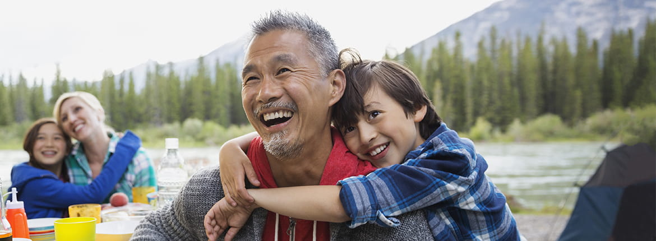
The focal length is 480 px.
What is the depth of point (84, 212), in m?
1.714
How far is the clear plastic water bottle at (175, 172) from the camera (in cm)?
248.0
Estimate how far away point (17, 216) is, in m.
1.298
